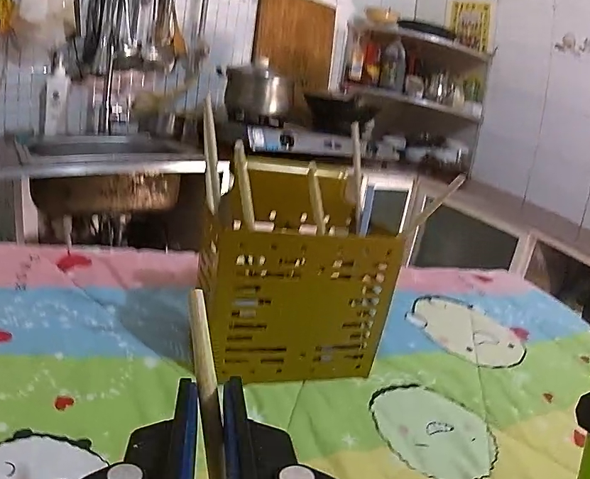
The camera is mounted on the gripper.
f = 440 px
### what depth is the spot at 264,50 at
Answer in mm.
Close to 1759 millimeters.

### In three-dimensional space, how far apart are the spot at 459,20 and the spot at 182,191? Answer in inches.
Estimated: 71.3 inches.

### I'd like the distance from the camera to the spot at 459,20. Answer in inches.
Somewhere near 81.7 inches.

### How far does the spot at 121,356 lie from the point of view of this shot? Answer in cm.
Around 32.1 centimeters.

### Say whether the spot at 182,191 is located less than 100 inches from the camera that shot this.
Yes.

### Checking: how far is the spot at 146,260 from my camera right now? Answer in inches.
Around 19.1 inches.

